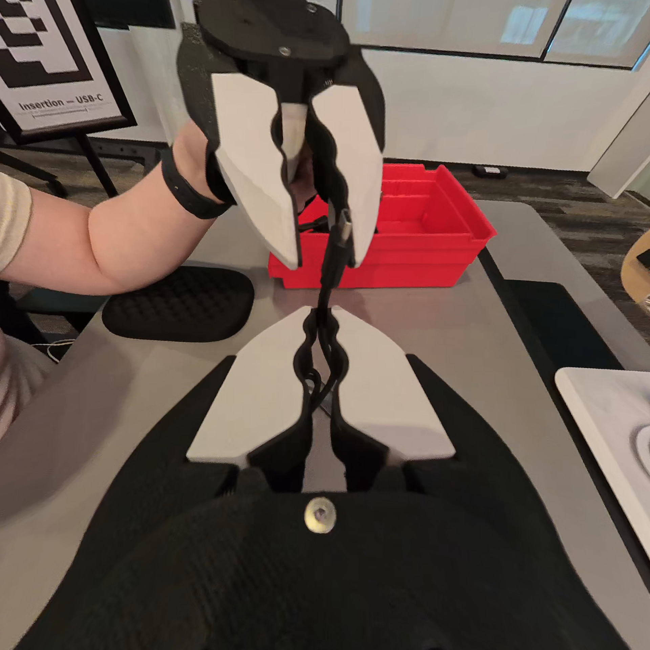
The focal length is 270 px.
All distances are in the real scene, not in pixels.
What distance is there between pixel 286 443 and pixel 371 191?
0.346 ft

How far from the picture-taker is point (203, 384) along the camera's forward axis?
8.4 centimetres

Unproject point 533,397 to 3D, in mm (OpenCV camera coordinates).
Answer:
(244, 85, 319)

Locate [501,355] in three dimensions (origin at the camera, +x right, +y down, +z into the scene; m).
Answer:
(0.229, 0.040, 0.354)

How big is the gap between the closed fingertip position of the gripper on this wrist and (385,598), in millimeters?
115

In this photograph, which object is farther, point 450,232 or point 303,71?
point 450,232

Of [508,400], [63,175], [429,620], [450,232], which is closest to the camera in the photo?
[429,620]

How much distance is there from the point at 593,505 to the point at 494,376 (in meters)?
0.139

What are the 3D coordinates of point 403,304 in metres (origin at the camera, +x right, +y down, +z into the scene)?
(0.116, -0.031, 0.403)

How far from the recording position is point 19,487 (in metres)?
0.240

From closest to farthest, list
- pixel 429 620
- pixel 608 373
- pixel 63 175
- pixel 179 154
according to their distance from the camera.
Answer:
pixel 429 620 < pixel 179 154 < pixel 608 373 < pixel 63 175

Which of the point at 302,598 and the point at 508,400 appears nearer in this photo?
the point at 302,598

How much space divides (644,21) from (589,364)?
324.6 centimetres

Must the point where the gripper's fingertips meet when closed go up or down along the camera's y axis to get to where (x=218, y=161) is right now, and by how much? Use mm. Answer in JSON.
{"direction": "up", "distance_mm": 61}

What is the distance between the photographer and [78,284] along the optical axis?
0.344 meters

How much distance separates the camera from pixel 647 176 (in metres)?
2.372

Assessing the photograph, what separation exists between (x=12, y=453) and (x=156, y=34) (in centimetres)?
263.9

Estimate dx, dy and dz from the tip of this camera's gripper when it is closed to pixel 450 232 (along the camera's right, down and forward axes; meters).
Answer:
(0.202, -0.142, 0.292)

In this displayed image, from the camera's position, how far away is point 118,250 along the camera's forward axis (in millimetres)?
326

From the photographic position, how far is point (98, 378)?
30.8 cm

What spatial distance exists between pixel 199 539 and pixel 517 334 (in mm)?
439

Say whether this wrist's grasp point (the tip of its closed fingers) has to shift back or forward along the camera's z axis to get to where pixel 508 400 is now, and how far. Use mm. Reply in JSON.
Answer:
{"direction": "forward", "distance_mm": 170}

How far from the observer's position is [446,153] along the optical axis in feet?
8.205

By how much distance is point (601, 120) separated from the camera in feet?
7.470

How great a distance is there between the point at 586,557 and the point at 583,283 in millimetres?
404

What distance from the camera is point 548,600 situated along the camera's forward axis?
0.041 meters

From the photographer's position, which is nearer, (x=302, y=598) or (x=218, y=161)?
(x=302, y=598)
